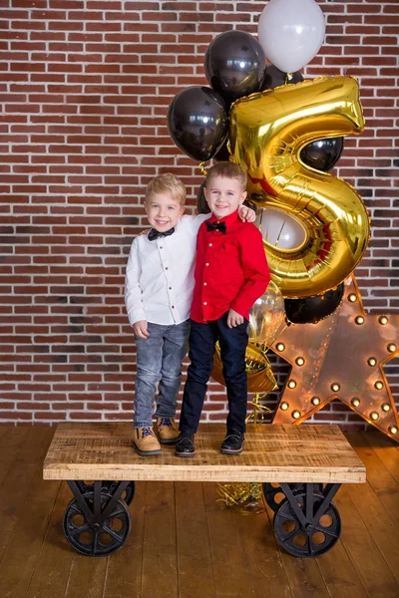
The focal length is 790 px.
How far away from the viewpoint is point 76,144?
159 inches

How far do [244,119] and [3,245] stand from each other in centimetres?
177

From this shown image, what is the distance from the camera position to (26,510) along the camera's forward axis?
317cm

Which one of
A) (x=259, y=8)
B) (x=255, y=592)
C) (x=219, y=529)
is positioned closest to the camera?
(x=255, y=592)

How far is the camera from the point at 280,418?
3963 mm

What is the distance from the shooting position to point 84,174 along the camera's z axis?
4.05 m

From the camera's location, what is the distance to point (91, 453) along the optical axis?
2773 millimetres

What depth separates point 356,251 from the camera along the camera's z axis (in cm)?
296

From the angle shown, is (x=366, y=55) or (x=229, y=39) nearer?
(x=229, y=39)

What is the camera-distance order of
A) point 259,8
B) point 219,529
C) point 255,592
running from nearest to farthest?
point 255,592
point 219,529
point 259,8

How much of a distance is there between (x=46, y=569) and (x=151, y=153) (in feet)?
7.12

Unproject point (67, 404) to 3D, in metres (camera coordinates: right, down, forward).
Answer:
(-0.70, 0.56, 4.20)

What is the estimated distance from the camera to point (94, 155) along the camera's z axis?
4.04m

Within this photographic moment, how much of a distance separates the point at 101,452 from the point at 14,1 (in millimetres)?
2384

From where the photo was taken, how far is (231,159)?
9.63 ft

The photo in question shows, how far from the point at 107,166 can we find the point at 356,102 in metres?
1.59

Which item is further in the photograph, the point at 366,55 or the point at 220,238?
the point at 366,55

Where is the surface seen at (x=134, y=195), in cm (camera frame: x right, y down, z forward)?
(-34, -53, 407)

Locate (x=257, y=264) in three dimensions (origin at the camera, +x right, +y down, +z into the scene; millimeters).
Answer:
(201, -119, 2725)

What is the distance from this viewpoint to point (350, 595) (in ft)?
8.33

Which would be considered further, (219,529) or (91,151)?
(91,151)

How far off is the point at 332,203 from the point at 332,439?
89cm

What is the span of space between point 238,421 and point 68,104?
200 cm
